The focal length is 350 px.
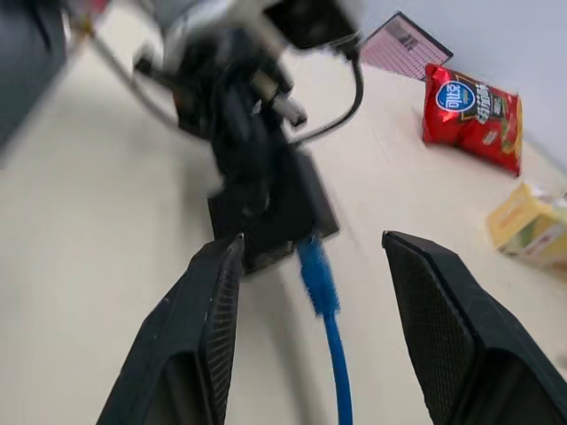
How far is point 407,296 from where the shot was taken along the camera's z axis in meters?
0.08

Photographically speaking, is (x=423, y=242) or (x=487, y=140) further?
(x=487, y=140)

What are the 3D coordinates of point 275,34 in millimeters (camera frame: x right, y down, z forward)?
(-3, -104, 201)

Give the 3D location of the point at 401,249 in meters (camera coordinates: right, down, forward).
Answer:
(0.031, 0.009, 0.089)

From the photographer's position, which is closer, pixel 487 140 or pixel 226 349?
pixel 226 349

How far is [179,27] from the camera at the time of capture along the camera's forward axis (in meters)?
0.19

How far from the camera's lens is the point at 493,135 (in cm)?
49.2

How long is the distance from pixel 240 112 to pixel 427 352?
0.472 feet

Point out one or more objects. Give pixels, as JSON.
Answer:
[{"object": "blue Ethernet cable", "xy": [321, 293]}]

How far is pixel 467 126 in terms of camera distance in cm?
48.8

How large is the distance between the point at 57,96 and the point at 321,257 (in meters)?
0.27

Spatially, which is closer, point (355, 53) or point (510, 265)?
point (355, 53)

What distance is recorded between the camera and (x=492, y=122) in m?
0.49

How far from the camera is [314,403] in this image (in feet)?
0.61

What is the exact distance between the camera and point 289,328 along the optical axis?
0.699 feet

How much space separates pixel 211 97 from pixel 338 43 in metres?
0.08

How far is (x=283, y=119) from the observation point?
21.8 cm

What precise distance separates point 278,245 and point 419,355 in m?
0.11
